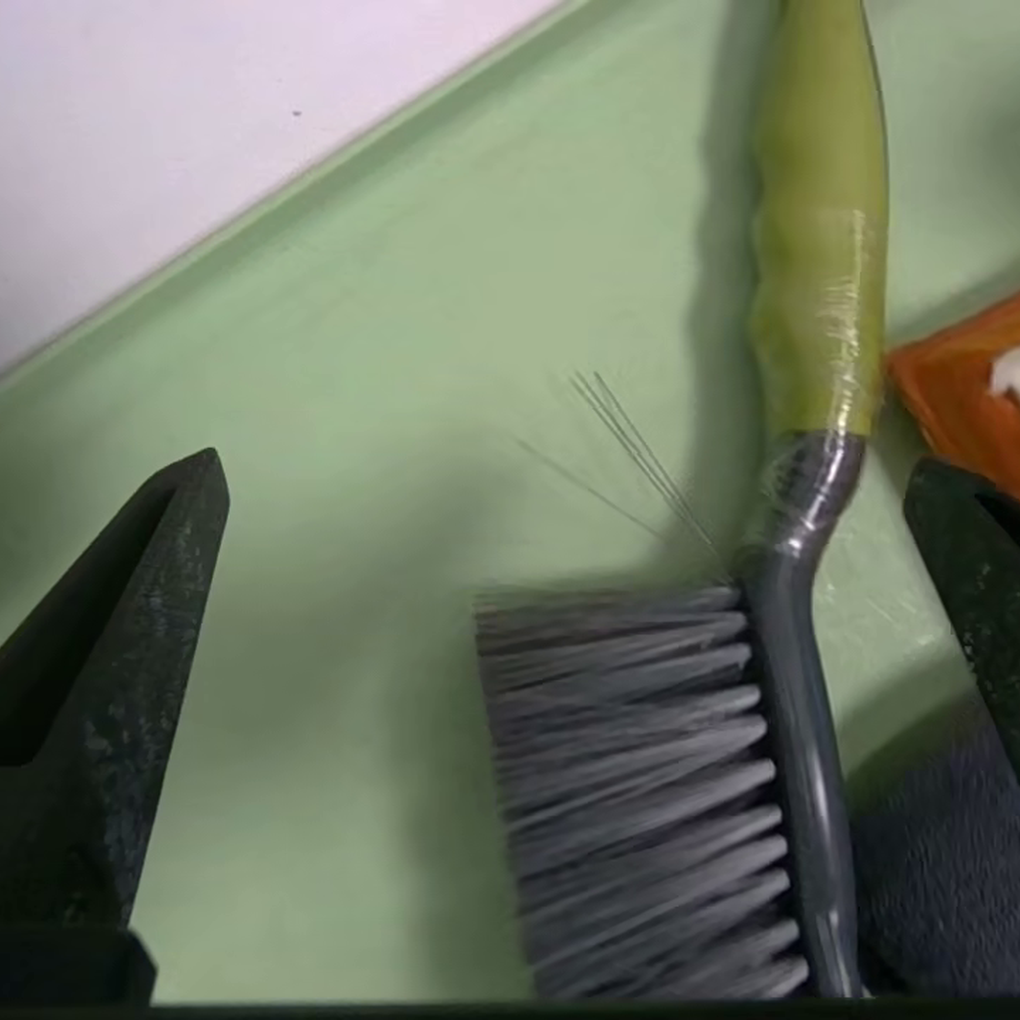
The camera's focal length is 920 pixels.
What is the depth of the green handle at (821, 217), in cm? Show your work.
True size ≈ 2.8 cm
Endpoints: (756, 216), (885, 219)
Apparent size = sqrt((885 - 756)^2 + (219 - 216)^2) = 129 px
Depth = focal length * true size / apparent size = 920 * 2.8 / 129 = 20.0 cm
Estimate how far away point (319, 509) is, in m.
0.22
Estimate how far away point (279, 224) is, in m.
0.22
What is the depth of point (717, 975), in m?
0.18
